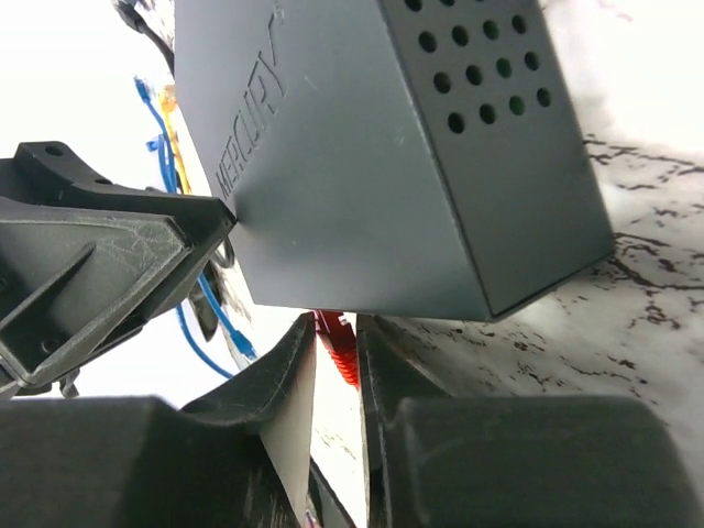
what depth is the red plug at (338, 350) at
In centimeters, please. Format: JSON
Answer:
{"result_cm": 15.0}
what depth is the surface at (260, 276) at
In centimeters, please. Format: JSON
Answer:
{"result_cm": 16.6}
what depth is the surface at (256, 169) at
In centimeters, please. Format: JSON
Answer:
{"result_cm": 11.8}
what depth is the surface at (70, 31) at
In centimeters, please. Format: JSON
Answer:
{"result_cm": 54.2}
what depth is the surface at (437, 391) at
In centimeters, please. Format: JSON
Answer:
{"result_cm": 8.2}
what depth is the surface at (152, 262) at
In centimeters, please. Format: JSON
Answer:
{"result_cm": 14.4}
